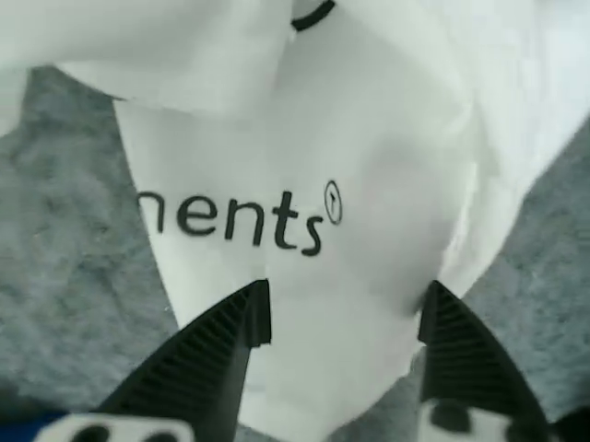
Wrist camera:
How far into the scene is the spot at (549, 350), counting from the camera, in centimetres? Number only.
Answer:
17.2
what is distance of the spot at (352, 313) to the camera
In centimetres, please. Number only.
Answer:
14.9
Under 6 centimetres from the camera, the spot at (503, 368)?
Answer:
No
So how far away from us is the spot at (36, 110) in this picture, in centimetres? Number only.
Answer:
11.6
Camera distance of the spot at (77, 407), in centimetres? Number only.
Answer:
17.7
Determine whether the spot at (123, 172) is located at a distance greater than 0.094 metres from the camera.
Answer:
Yes
